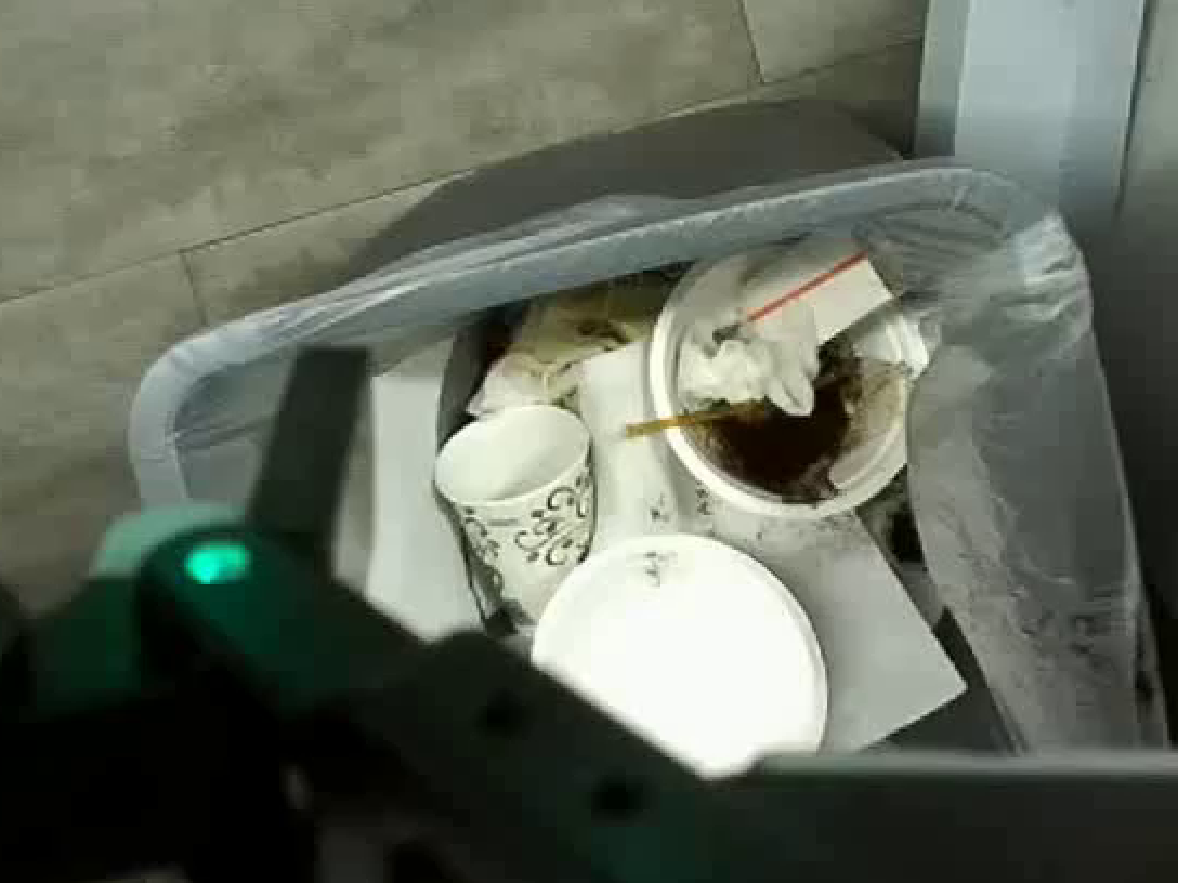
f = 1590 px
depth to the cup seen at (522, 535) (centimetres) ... 88.2
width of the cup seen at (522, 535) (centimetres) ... 8.1
